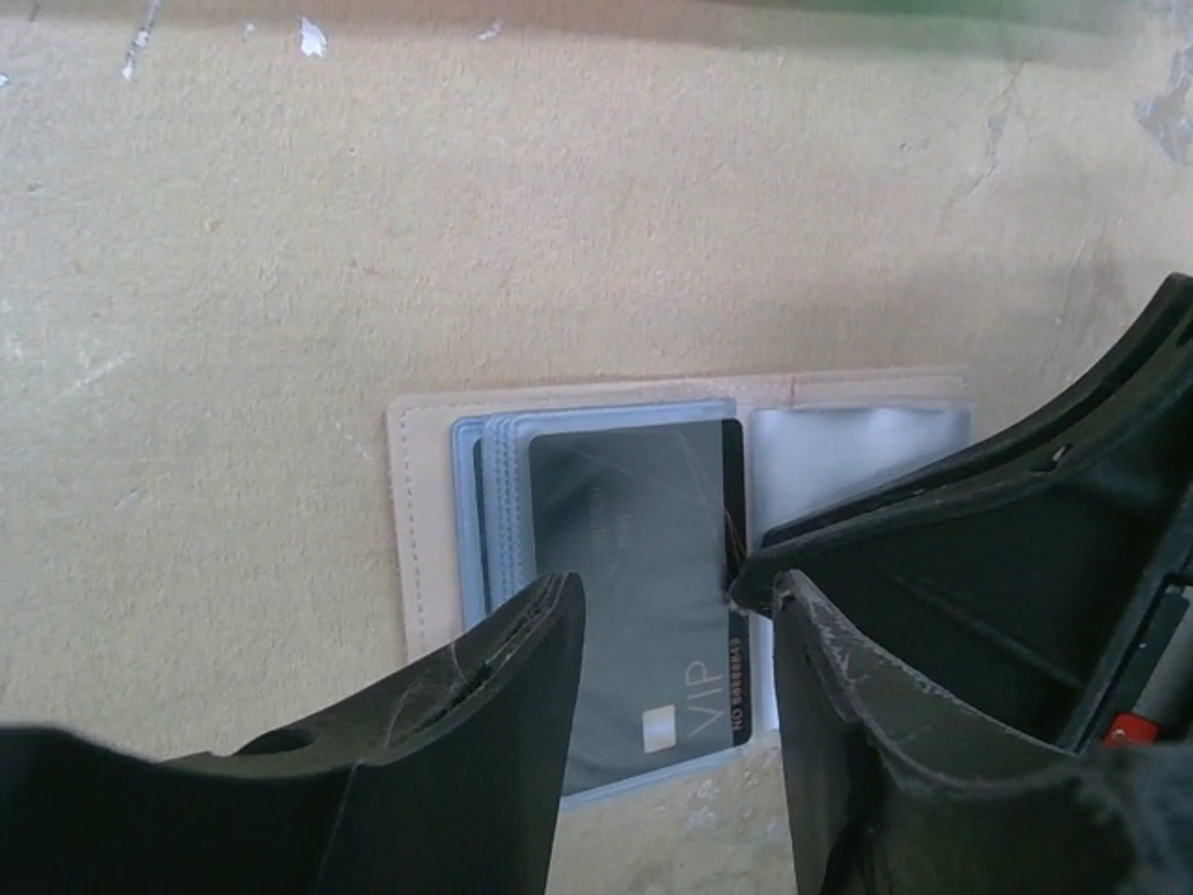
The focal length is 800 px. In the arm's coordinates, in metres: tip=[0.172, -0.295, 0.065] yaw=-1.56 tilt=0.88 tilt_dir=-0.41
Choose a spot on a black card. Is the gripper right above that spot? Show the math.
Black card: at (636, 489)
Going straight down, the gripper lands at: (586, 548)
Gap right in the image ≈ 0.012 m
Gap up in the image ≈ 0.015 m
Image right, in the arm's axes = (cos(yaw), sin(yaw)) = (cos(-1.56), sin(-1.56)) = (0.011, -1.000)
Image up, in the arm's axes = (-sin(yaw), cos(yaw)) = (1.000, 0.011)
Move = gap right × image right + gap up × image up = 0.012 × (0.011, -1.000) + 0.015 × (1.000, 0.011) = (0.015, -0.012) m
New position = tip + move = (0.172, -0.295) + (0.015, -0.012) = (0.187, -0.307) m
Length of the move = √(0.015² + (-0.012)²) = 0.019 m
Lined up (within 0.02 m)? 0.019 < 0.02, so yes
